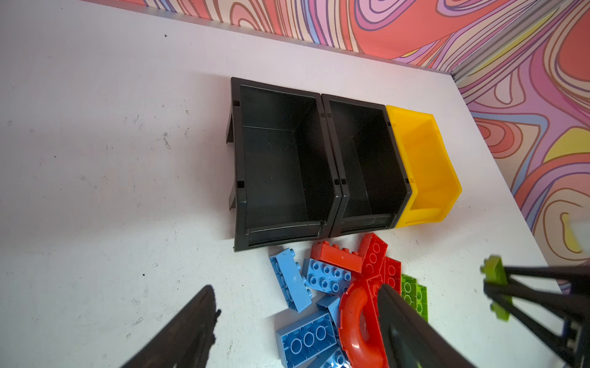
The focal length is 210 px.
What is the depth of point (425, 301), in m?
0.32
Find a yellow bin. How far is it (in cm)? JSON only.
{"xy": [427, 160], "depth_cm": 39.3}
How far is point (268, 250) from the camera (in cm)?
26.8
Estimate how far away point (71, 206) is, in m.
0.21
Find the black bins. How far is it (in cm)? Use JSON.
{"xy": [238, 152], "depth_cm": 21.7}
